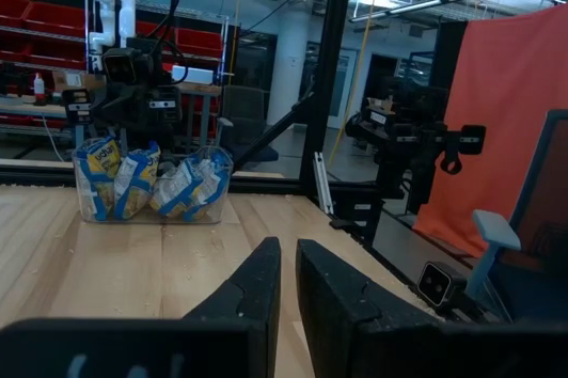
Could you tell me whether the packet seen at (137, 174) would fit into a gap 4 centimeters wide? (Y/N)
N
